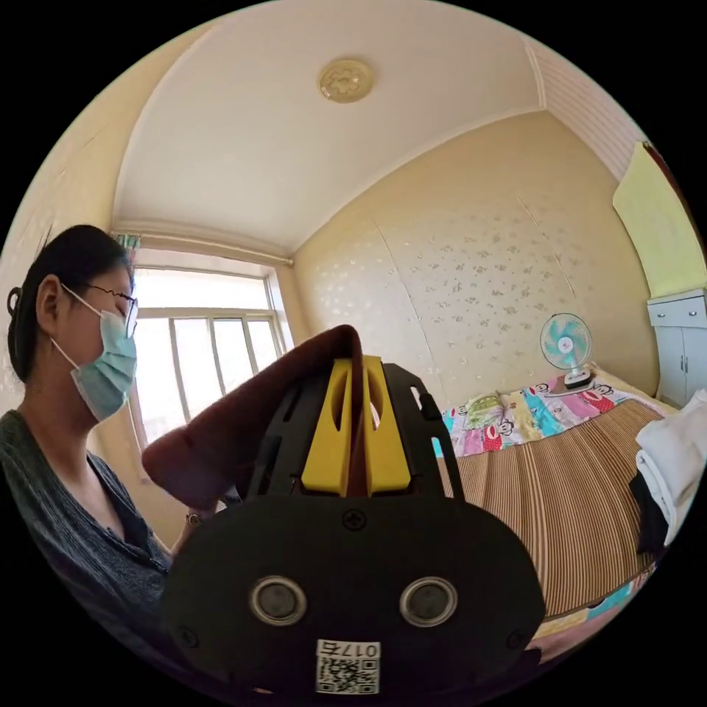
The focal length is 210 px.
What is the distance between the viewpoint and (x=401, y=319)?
1.71m

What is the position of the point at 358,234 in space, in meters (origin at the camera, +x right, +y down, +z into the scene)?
(0.031, -1.267, 1.837)

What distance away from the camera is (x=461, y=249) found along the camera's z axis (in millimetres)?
1352

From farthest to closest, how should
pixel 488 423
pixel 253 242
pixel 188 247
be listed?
pixel 253 242, pixel 188 247, pixel 488 423

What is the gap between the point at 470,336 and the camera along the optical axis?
1414 mm

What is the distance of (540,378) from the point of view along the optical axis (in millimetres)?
1131

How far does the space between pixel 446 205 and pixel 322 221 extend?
136.0 cm

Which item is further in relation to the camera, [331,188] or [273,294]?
[273,294]

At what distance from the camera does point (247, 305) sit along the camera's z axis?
2038 millimetres

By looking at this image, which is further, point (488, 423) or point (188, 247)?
point (188, 247)

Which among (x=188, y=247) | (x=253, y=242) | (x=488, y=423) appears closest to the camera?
(x=488, y=423)

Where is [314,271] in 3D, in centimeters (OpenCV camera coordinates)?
(-46.4, -103.0, 219.5)

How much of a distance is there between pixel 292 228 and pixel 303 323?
1.11 metres

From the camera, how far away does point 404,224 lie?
61.73 inches

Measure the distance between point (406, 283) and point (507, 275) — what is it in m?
0.81

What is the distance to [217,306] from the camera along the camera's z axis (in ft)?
5.78

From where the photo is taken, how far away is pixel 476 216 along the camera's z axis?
1.23m

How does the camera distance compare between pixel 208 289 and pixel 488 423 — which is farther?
pixel 208 289

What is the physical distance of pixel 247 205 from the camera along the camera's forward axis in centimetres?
148.1

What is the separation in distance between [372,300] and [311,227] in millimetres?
1212

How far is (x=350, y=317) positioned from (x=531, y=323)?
1.55m

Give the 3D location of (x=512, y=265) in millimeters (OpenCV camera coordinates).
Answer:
(1146, -704, 1153)

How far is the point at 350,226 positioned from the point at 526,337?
187.9 cm
